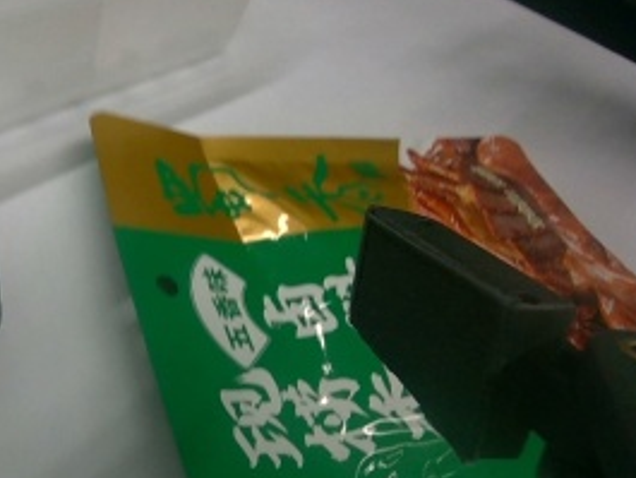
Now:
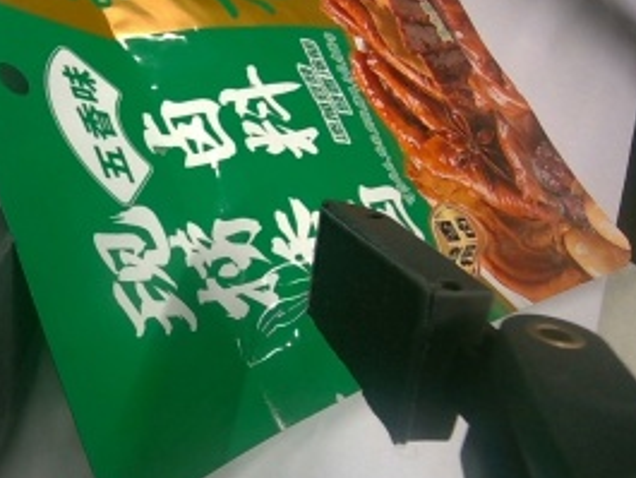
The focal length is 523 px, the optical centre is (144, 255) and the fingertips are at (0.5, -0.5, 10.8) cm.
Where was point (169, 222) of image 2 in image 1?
[282, 380]
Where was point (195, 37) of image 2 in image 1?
[304, 237]
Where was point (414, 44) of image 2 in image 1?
[502, 232]
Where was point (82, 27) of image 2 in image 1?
[218, 237]
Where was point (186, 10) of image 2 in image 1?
[296, 218]
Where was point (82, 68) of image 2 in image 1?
[217, 267]
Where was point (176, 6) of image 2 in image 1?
[288, 215]
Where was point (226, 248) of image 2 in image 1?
[330, 402]
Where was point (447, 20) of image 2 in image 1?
[539, 207]
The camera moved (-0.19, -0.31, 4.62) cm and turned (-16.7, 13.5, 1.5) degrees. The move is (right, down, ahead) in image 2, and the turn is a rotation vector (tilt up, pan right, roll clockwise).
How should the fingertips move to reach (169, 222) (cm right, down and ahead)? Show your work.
Same point in image 1: (282, 380)
Lens distortion: small, but there's too little parallax to triangulate reliably
Depth ≈ 11.8 cm
Right of the camera = (x - centre x) · depth / focal length = (169 - 144) · 11.8 / 523 = 0.6 cm
Down from the camera = (y - centre y) · depth / focal length = (222 - 255) · 11.8 / 523 = -0.7 cm
From the fingertips = (right, down, depth) - fingertips = (0.6, -0.7, 11.8) - (0.5, -0.5, 10.8) = (0.1, -0.2, 1.0) cm
Between the fingers? maybe
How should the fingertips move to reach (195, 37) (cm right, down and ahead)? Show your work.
Same point in image 1: (304, 237)
Lens distortion: small
Without the rotation = (304, 237) rotated by (16.7, -13.5, -1.5) degrees = (178, 79)
Disparity in y = 79 - 37 = 42 px
Pixels from centre = 79 - 255 = -176 px
Depth = (focal length · move down - pixels from centre · move ahead) / disparity = (523 · (-0.31) - (-176) · 4.62) / 42 = (-162.13 - (-813.12)) / 42 = 650.99 / 42 = 15.5 cm
Right of the camera = (x - centre x) · depth / focal length = (195 - 144) · 15.5 / 523 = 1.5 cm
Down from the camera = (y - centre y) · depth / focal length = (37 - 255) · 15.5 / 523 = -6.5 cm
From the fingertips = (right, down, depth) - fingertips = (1.5, -6.5, 15.5) - (0.5, -0.5, 10.8) = (1.0, -6.0, 4.7) cm
Between the fingers? no
